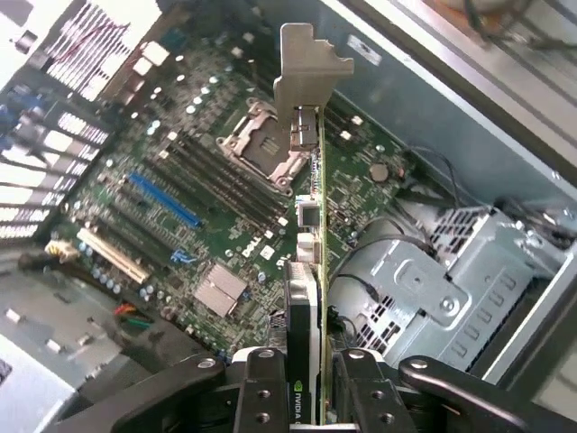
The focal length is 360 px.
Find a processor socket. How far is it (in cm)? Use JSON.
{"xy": [253, 146], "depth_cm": 39.1}
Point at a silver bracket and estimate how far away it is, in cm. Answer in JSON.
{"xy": [311, 68], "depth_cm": 12.4}
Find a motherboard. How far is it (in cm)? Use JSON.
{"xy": [181, 221], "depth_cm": 39.1}
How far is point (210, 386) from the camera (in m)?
0.094
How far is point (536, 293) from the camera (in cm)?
31.1
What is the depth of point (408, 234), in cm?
41.2
